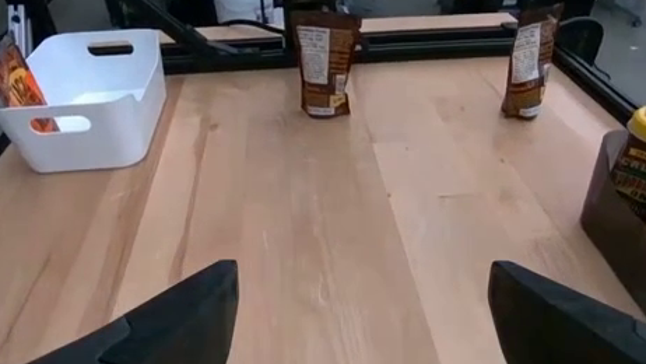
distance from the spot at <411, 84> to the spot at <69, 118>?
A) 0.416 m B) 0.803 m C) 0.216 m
A)
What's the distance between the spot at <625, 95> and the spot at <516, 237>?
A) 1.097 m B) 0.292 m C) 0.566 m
B)
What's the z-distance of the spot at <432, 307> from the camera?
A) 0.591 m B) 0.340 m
B)
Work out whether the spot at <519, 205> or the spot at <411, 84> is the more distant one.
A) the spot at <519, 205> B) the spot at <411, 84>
B)
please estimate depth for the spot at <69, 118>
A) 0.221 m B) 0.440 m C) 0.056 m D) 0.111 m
B)
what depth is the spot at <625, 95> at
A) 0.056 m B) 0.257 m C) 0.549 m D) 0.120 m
C)
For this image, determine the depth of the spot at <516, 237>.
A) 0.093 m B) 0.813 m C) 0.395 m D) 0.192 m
C)
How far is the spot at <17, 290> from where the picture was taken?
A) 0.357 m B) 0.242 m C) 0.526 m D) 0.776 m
A)
